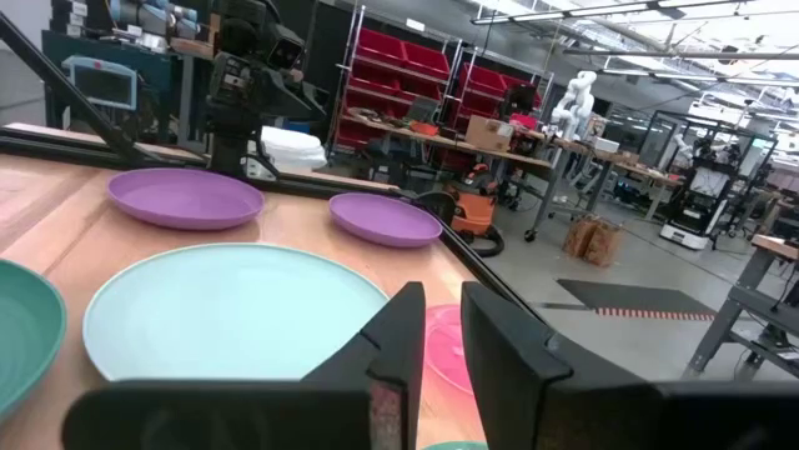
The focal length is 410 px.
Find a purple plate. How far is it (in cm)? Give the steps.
Location: (381, 219)
Edges: (329, 207), (440, 234)
Span in pixels = √((440 - 329)² + (234 - 207)²) = 114 px
True span ≈ 18.9 cm
Depth = focal length · true span / span in pixels = 410 · 18.9 / 114 = 68.0 cm
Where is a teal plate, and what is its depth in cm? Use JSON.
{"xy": [220, 311], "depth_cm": 36.2}
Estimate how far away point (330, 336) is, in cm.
36.9
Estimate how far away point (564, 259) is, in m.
3.76
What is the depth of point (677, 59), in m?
5.45
